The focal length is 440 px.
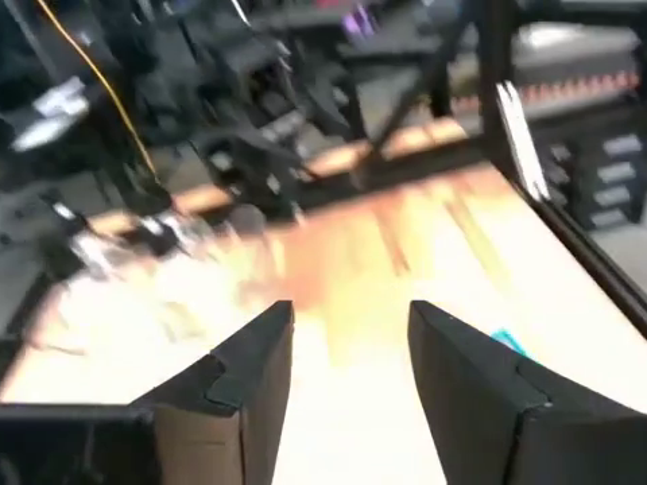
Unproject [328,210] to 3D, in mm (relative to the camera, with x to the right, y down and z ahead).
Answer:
(7, -49, 675)

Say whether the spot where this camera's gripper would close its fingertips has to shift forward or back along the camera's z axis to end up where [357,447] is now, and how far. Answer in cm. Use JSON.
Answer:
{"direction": "forward", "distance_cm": 26.4}

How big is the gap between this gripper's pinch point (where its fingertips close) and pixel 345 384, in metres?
0.338

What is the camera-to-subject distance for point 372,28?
3.731ft

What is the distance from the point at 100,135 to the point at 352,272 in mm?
1917

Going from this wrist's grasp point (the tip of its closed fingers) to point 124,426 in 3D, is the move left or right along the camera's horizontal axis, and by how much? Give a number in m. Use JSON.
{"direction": "left", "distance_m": 0.022}

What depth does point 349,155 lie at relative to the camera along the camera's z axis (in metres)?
0.767

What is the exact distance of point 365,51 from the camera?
106.0 centimetres

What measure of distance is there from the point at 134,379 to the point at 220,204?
1.138ft

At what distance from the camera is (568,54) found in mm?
657

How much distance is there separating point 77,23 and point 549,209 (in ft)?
10.160

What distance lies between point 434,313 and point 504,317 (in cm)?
38.2

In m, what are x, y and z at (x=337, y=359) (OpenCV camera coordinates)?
(0.014, 0.121, 0.452)

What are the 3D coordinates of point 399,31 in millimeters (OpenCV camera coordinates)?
(185, -515, 1073)

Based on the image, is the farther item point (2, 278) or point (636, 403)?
point (2, 278)

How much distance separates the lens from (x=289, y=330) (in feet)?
0.303

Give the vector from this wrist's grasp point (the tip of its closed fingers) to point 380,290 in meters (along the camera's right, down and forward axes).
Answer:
(0.060, 0.036, 0.404)

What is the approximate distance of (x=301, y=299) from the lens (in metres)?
0.535

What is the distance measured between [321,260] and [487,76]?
32.7cm

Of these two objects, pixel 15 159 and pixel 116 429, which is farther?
pixel 15 159

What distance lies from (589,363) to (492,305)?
0.330 feet

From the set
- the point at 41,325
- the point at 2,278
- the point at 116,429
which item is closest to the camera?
the point at 116,429

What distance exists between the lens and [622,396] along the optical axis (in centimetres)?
35.3

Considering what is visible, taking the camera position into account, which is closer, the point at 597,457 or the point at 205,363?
the point at 597,457

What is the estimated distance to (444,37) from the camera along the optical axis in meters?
0.552

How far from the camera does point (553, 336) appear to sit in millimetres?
410

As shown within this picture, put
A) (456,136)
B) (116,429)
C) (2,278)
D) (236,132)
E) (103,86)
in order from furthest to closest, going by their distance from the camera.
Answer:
(2,278), (103,86), (456,136), (236,132), (116,429)
